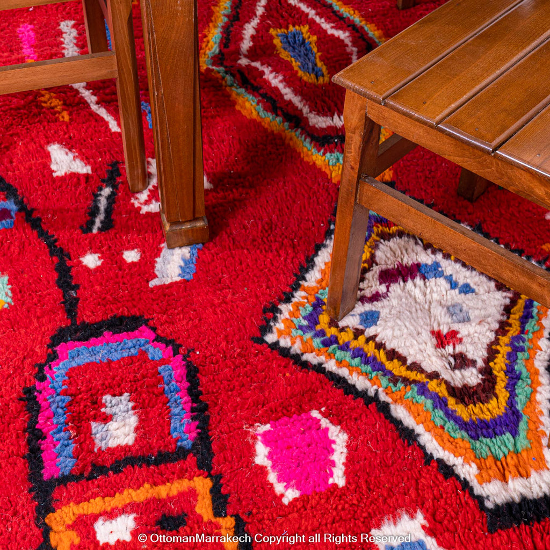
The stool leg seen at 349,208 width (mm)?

Something like 49 mm.

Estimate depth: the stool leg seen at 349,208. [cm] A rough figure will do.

Estimated at 155 cm.

